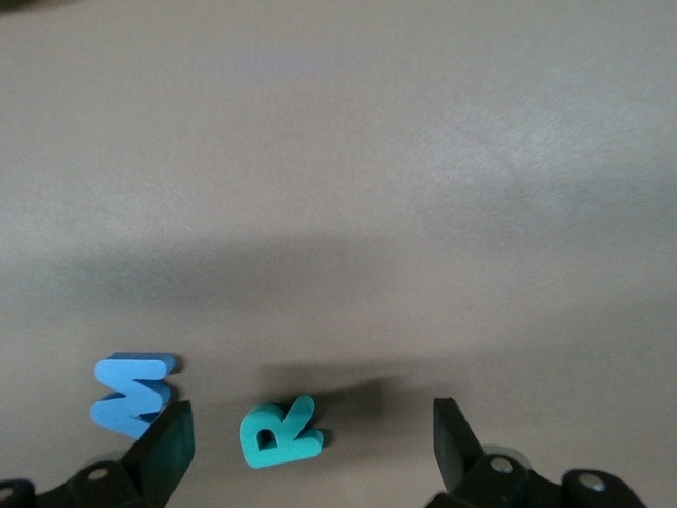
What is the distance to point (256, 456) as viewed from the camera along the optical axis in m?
0.178

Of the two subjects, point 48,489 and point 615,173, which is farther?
point 48,489

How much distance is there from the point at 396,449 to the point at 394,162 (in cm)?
12.7

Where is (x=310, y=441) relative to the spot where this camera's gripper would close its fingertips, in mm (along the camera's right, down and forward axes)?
(-2, 21, 13)

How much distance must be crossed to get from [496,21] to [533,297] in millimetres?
116

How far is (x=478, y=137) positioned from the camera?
0.557ft

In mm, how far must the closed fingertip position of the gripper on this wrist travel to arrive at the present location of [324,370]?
20

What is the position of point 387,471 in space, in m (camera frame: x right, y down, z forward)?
(0.021, 0.098, 0.185)

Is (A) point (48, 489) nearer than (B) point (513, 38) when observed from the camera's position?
No

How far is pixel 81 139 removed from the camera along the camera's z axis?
175 mm

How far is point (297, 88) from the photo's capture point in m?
0.171

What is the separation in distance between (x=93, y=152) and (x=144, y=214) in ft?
0.112

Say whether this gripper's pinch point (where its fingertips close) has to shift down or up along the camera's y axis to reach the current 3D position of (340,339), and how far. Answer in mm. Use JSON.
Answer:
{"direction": "up", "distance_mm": 23}

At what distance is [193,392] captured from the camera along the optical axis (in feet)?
0.606

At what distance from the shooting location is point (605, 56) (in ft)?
0.542

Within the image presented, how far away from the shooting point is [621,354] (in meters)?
0.176

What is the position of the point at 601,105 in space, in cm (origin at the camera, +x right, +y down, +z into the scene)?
(10.7, -6.2, 16.7)

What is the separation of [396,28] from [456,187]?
7.0cm

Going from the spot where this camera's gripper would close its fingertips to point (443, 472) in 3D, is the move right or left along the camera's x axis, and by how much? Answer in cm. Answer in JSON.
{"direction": "right", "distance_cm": 4.5}

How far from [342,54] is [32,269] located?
166 millimetres

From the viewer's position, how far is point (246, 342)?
182 millimetres

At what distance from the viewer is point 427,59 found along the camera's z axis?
16.8cm

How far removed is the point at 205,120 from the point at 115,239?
0.066 metres

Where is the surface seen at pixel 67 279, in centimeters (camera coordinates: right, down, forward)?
(-12.3, 1.1, 18.2)
